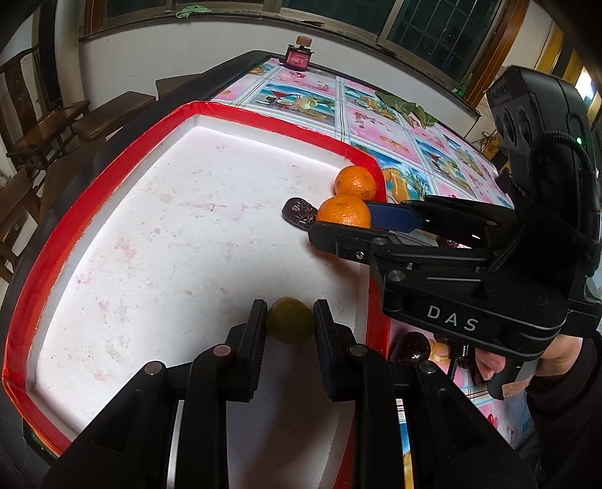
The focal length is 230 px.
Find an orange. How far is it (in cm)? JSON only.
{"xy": [344, 211], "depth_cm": 13.9}
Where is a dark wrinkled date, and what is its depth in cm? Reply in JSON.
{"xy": [298, 213], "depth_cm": 15.8}
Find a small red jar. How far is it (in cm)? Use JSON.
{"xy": [299, 56], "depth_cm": 39.4}
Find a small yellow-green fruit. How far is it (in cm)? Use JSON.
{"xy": [290, 320], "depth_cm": 11.0}
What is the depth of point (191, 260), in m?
0.135
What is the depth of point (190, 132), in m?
0.204
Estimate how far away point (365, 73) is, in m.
0.946
